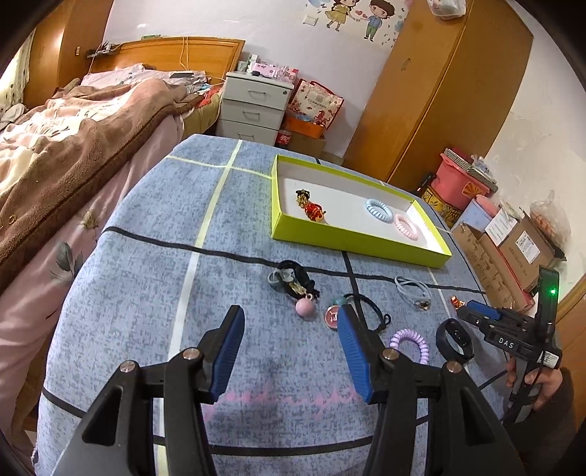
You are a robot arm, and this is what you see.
* **the surface at <295, 369> depth (from camera):** 14.8 centimetres
* **the surface at <305, 214> range from camera:** 27.8 centimetres
* **the surface at <421, 351> camera range:** 18.5 centimetres
